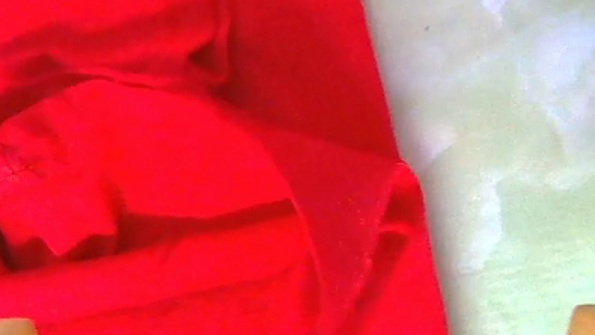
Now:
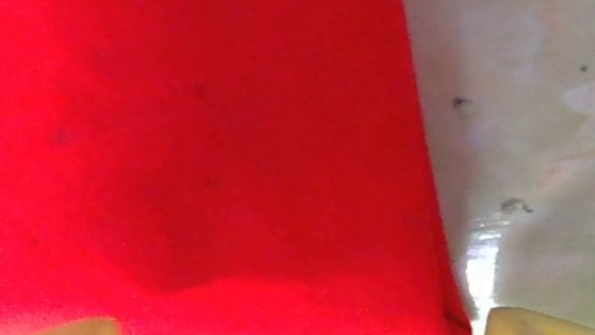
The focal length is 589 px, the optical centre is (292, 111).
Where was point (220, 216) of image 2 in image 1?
out of view
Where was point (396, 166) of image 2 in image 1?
out of view
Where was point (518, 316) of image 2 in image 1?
on the gripper
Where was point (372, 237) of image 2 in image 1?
out of view
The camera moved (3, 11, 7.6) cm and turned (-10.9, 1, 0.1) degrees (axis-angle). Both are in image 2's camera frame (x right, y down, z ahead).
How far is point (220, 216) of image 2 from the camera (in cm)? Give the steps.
In image 1: out of view, so can't triangulate
Depth ≈ 11.1 cm
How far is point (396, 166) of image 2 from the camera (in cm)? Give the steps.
In image 1: out of view, so can't triangulate
Depth ≈ 9.8 cm
